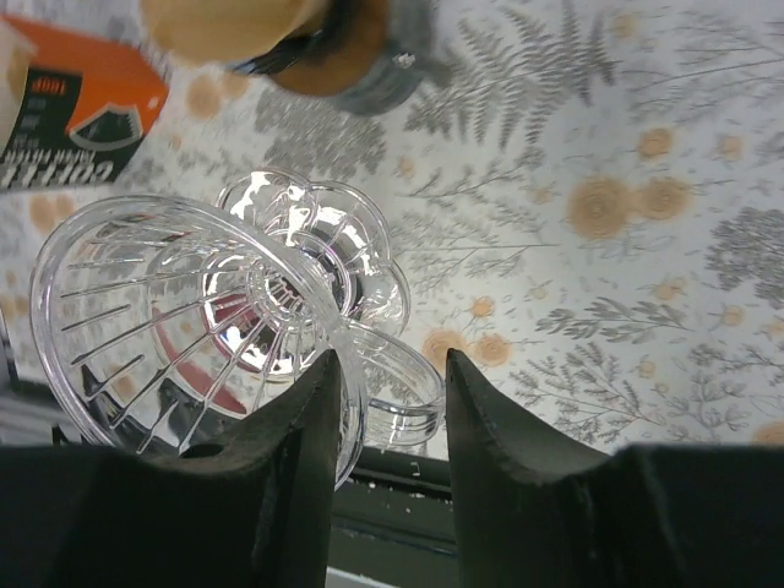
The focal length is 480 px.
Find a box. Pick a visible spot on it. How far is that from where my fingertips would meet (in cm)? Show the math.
Where the fingertips would meet: pixel (391, 361), depth ≈ 14.9 cm
Box: pixel (82, 98), depth ≈ 39.1 cm
Forward = object depth − fingertip depth = 39.1 − 14.9 = 24.2 cm
Right of the fingertips ≈ -25.7 cm
Down from the fingertips ≈ -18.5 cm
Distance = √(forward² + right² + down²) = √(24.2² + (-25.7)² + (-18.5)²) = 39.9 cm
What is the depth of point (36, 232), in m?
0.577
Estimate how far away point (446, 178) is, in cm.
38.8
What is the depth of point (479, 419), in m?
0.089
